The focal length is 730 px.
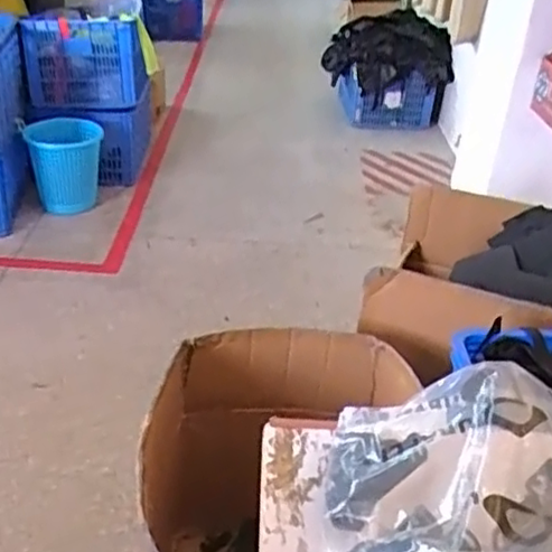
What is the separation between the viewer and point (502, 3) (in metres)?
2.130

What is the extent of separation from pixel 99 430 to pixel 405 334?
2.792ft

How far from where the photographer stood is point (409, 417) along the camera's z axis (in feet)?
2.023

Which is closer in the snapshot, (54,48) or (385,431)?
(385,431)

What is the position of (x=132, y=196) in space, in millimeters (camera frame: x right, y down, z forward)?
(-510, -282, 2568)

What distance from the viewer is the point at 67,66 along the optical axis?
243.3 centimetres

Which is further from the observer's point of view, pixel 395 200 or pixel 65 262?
pixel 395 200

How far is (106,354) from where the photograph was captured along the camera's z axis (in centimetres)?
187.4

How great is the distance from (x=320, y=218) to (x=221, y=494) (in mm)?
1364

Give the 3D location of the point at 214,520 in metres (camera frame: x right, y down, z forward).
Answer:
(-0.122, 0.483, 1.429)

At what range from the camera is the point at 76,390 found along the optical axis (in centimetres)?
185.4

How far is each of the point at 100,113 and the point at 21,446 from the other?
135.2 cm

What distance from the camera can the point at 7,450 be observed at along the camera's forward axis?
1549 millimetres

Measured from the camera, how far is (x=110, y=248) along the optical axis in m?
2.334

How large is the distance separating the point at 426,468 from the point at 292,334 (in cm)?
66.3

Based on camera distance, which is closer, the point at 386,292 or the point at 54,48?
the point at 386,292

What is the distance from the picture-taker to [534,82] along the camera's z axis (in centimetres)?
192.3

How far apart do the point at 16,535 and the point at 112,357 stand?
1.792 ft

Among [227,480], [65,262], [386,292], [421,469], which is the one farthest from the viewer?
[65,262]

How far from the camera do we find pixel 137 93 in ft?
8.197

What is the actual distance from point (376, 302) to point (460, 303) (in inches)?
5.80

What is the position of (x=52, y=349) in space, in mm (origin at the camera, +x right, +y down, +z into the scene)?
(-576, 190, 1850)

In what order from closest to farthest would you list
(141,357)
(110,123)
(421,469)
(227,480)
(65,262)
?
1. (421,469)
2. (227,480)
3. (141,357)
4. (65,262)
5. (110,123)
